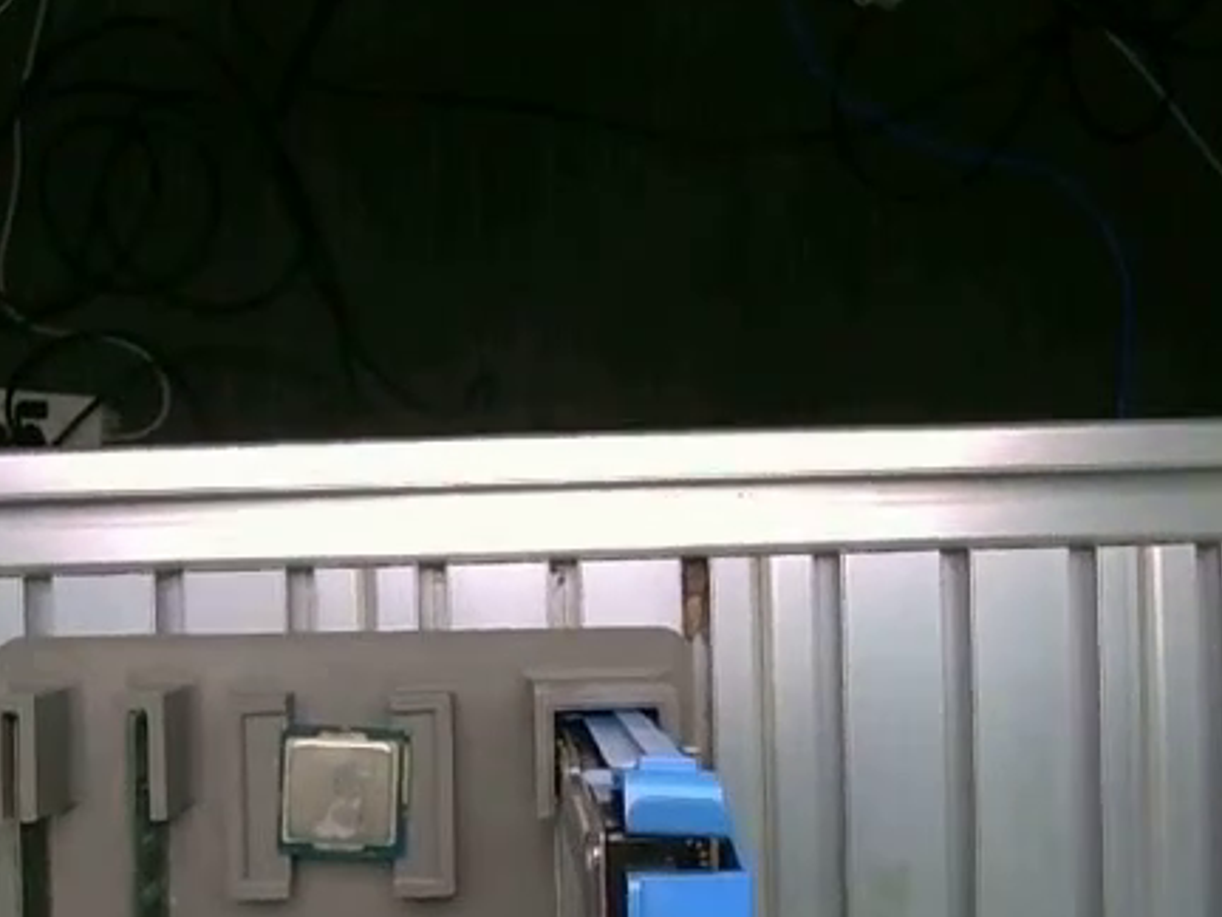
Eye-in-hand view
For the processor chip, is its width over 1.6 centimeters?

Yes.

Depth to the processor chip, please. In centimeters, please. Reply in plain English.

That's 31.7 centimeters.

